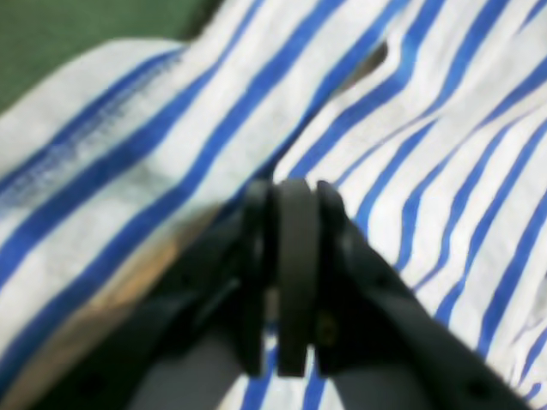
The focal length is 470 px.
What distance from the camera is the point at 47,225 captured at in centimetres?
10.3

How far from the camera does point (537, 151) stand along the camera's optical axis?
0.564 ft

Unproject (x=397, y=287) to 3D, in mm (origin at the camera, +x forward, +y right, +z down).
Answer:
(82, 22, 15)

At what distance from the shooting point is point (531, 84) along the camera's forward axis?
0.524 feet

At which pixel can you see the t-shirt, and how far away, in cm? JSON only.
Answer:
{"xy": [497, 138], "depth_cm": 16.2}

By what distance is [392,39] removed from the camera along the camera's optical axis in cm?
13.3

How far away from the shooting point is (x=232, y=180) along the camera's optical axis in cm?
12.1

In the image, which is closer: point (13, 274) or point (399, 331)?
point (399, 331)

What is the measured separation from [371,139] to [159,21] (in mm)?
65

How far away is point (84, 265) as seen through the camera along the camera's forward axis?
107mm

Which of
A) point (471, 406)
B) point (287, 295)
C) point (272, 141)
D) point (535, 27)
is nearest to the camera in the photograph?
point (471, 406)

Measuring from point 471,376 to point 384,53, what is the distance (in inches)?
3.79

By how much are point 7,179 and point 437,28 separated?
0.121m

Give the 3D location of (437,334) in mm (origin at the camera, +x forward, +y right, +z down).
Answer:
(71, 26, 20)

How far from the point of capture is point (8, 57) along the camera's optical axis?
9.5 cm

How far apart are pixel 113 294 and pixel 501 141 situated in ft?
0.447

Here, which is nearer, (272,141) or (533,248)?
(272,141)

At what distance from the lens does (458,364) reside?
2.57 inches
